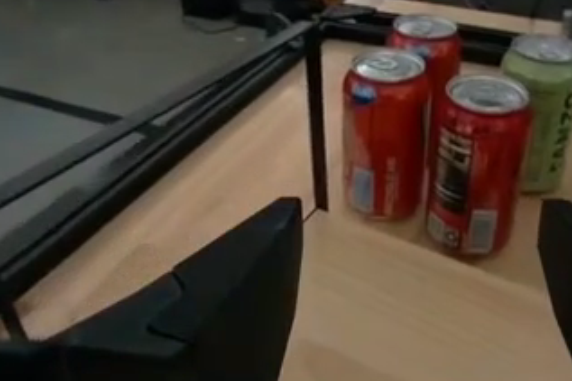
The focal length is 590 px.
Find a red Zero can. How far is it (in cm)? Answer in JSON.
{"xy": [480, 136], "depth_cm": 37.1}
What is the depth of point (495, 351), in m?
0.308
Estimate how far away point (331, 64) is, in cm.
70.6
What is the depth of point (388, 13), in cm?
80.3
